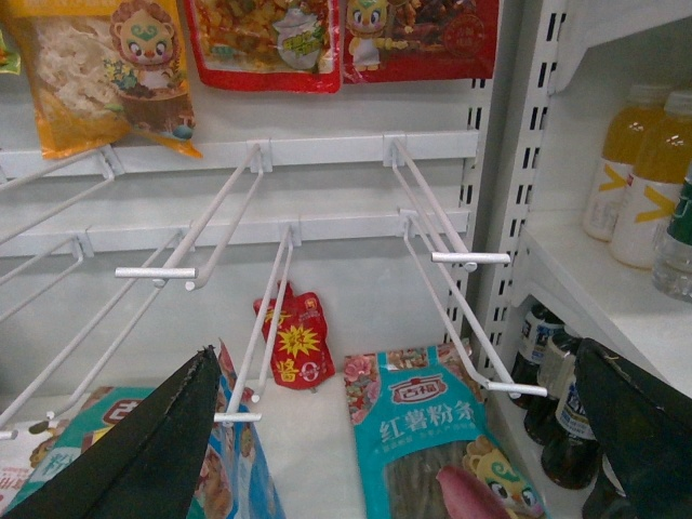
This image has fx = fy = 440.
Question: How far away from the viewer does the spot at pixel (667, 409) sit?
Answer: Approx. 3.0 inches

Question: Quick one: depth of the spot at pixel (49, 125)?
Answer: Approx. 17.5 inches

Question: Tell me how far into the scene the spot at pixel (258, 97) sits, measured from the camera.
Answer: Approx. 18.8 inches

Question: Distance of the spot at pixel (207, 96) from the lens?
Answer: Approx. 18.6 inches

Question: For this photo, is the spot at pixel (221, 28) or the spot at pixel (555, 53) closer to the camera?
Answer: The spot at pixel (221, 28)

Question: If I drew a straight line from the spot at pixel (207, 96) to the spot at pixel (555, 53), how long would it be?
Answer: Approx. 15.5 inches

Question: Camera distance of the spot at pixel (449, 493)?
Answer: Approx. 18.3 inches

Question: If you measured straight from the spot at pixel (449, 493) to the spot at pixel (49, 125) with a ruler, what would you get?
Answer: Approx. 22.3 inches

